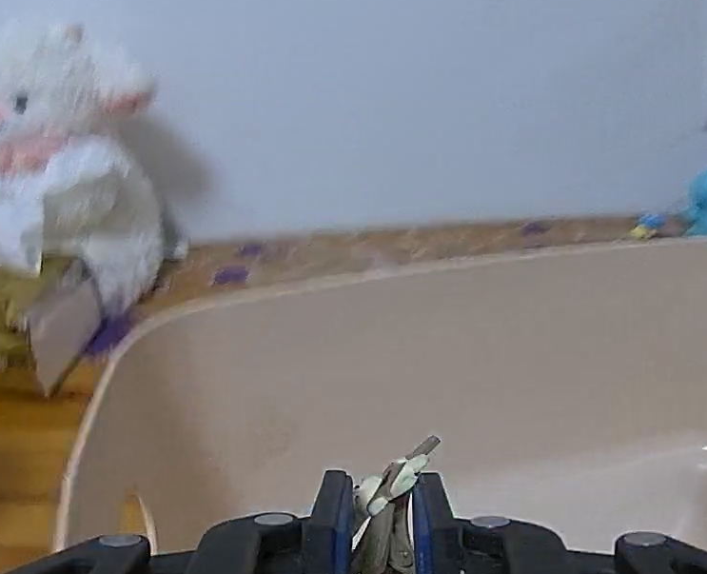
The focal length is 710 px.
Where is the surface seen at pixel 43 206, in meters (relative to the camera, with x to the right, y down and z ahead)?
(-0.219, -0.058, 0.465)

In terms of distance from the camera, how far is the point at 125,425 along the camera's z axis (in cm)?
23.6

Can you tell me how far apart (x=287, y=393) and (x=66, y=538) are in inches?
5.50

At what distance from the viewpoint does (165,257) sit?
61.7cm

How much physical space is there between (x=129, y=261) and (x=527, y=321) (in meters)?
0.341

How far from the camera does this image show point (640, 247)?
29.7 centimetres

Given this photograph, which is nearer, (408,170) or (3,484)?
(3,484)

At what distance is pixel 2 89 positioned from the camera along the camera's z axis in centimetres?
47.3

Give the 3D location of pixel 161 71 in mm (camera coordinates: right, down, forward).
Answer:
(-166, -186, 578)

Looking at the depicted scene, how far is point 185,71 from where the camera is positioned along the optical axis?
579 millimetres

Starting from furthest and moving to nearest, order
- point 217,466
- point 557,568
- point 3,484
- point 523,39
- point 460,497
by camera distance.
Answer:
1. point 523,39
2. point 3,484
3. point 460,497
4. point 217,466
5. point 557,568

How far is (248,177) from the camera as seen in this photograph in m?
0.625

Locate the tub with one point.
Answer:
(574, 306)

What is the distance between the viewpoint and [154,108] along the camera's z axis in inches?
23.34

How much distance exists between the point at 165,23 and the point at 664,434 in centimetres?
49.2

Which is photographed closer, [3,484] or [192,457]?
[192,457]

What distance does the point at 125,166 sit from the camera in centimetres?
54.1

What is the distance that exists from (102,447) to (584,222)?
0.525 m
